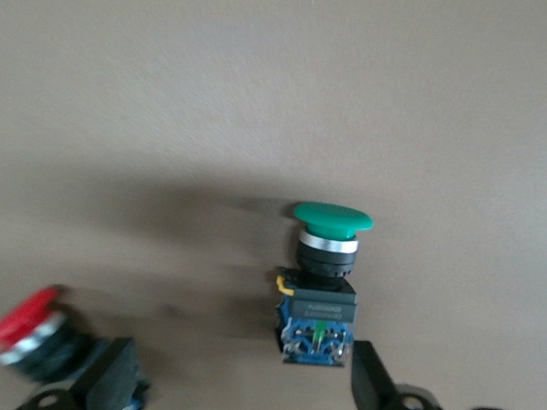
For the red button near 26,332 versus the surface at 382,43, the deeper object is the surface at 382,43.
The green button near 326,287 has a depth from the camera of 186 mm.
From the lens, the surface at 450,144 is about 208 mm away.
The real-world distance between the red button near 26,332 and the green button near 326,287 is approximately 139 mm.
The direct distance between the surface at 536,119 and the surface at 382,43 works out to 101 mm.
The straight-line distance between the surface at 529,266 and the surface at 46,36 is 289 mm.
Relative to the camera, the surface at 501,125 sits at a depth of 211 mm.
